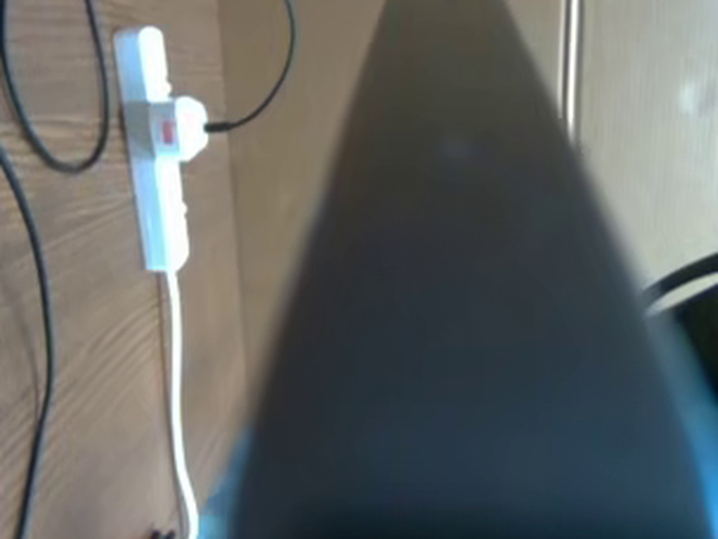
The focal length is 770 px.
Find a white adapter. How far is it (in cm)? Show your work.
Pixel: (166, 119)
Edges: (151, 27), (186, 259)
Size in pixels = √((186 - 151)² + (259 - 27)²) = 235 px
Actual size ≈ 20.5 cm
Depth = focal length · actual size / size in pixels = 770 · 20.5 / 235 = 67.2 cm
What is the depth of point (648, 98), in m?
0.975
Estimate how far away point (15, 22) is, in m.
0.469
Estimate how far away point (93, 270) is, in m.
0.578
